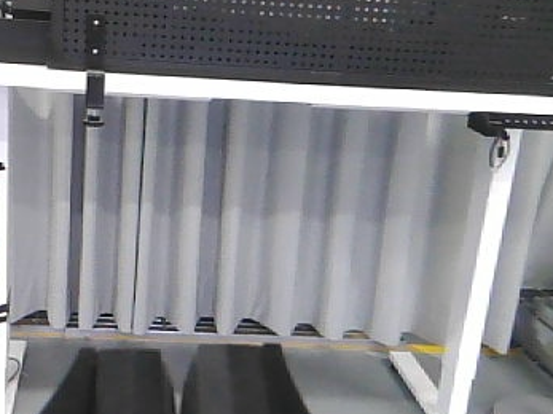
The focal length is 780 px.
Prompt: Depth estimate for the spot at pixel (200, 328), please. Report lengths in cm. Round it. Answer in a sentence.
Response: From the viewpoint of this photo, the spot at pixel (200, 328) is 220 cm away.

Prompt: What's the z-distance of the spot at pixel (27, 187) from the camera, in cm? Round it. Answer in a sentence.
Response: The spot at pixel (27, 187) lies at roughly 199 cm from the camera.

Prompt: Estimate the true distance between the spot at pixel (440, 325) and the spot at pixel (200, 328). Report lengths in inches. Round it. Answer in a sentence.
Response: The Euclidean distance from the spot at pixel (440, 325) to the spot at pixel (200, 328) measures 27 in.

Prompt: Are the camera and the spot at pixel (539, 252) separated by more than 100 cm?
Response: Yes.

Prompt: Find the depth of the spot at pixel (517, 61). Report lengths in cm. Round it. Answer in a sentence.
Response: In camera coordinates, the spot at pixel (517, 61) has a depth of 141 cm.

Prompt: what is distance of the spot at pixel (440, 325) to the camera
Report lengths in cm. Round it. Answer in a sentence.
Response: The z-distance from the camera to the spot at pixel (440, 325) is 234 cm.

